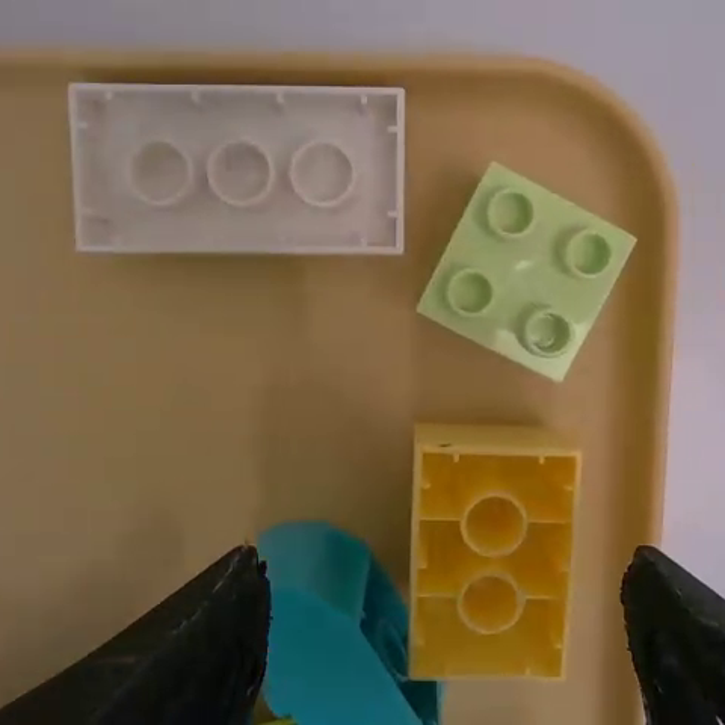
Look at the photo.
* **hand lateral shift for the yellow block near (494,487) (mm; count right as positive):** +10
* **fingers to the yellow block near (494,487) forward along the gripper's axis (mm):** 23
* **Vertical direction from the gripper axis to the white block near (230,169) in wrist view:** up
